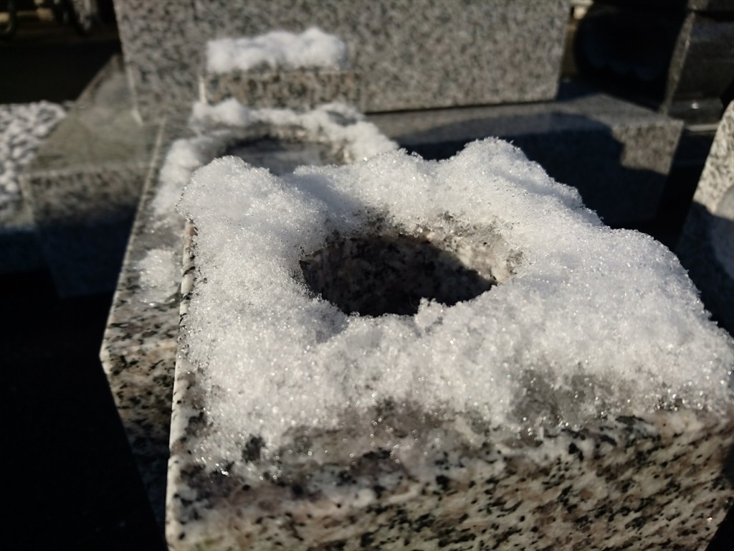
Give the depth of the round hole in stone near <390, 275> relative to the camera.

~289 mm

